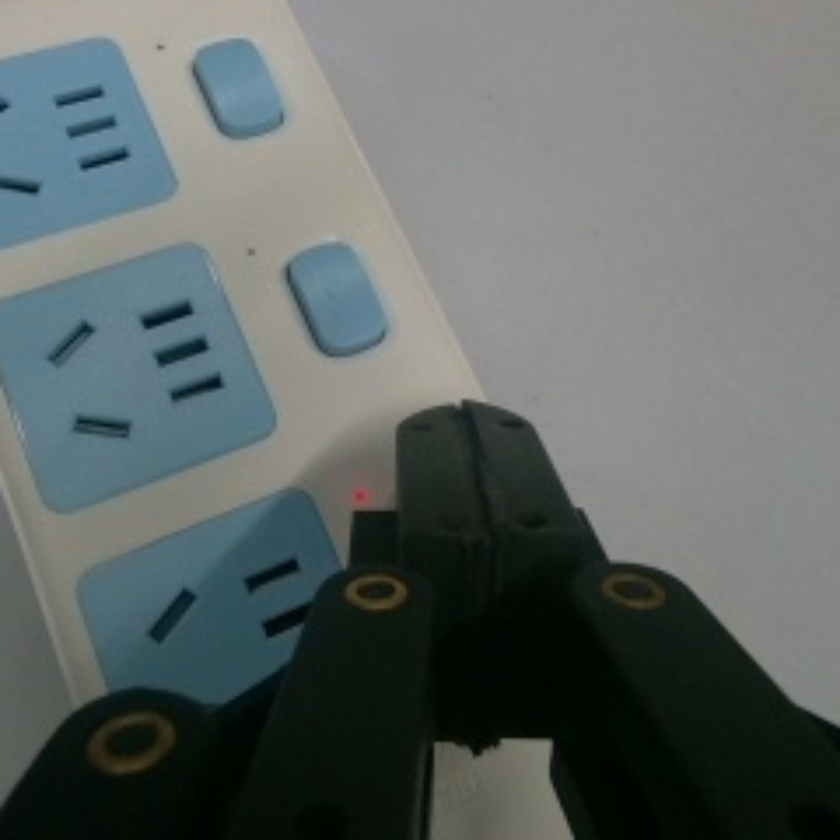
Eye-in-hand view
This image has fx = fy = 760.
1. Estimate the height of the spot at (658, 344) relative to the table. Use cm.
0.0 cm.
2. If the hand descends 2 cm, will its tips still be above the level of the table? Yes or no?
Yes.
